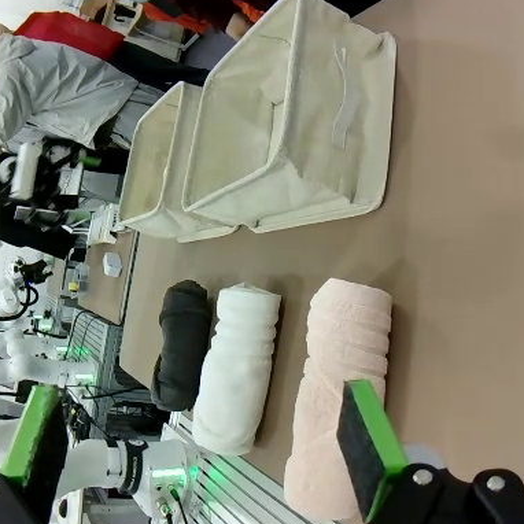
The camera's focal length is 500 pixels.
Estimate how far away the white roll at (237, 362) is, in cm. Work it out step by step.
Actual span: about 20.8 cm
Edge pixels: (219, 452), (253, 288)
Apparent span = sqrt((253 - 219)^2 + (452 - 288)^2) = 167 px
Depth = focal length * actual span / apparent span = 500 * 20.8 / 167 = 62.3 cm
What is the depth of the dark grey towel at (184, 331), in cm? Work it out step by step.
Actual span: about 20.7 cm
Edge pixels: (175, 410), (190, 282)
Apparent span = sqrt((190 - 175)^2 + (410 - 282)^2) = 129 px
Depth = focal length * actual span / apparent span = 500 * 20.7 / 129 = 80.2 cm
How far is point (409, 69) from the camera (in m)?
0.484
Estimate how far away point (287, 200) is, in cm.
52.5
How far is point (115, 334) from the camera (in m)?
2.164
